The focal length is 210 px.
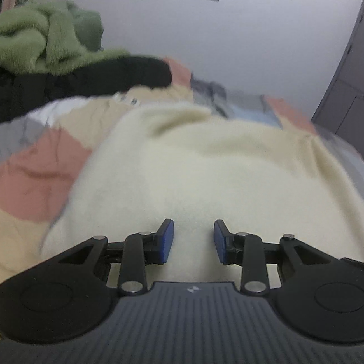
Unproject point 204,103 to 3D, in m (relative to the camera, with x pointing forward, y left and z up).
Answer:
(0.594, -0.067, 0.237)

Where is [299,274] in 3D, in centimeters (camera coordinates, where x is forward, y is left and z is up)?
(6.2, -4.2, -3.4)

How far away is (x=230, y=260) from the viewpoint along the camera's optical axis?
102mm

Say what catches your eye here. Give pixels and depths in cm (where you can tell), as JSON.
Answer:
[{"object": "large cream fleecy sweater", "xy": [194, 167]}, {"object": "patchwork bedspread", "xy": [35, 173], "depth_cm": 21.9}, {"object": "green fleece garment", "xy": [27, 42]}]

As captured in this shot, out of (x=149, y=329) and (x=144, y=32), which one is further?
(x=144, y=32)

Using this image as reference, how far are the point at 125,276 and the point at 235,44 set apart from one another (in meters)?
1.836

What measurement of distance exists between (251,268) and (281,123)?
62.6 cm

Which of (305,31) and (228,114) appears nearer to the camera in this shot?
(228,114)

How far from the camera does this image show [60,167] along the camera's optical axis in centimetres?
23.9

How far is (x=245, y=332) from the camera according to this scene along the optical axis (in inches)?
1.63

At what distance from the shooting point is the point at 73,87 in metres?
0.405

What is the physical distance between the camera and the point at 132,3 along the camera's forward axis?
1191 mm

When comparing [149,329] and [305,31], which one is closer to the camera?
[149,329]

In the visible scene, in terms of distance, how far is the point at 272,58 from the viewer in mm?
1452

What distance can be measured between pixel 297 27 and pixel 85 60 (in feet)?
5.812

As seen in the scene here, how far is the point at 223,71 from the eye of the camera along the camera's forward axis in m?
1.575

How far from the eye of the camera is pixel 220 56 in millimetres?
1493

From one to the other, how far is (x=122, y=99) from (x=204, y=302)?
0.505 meters
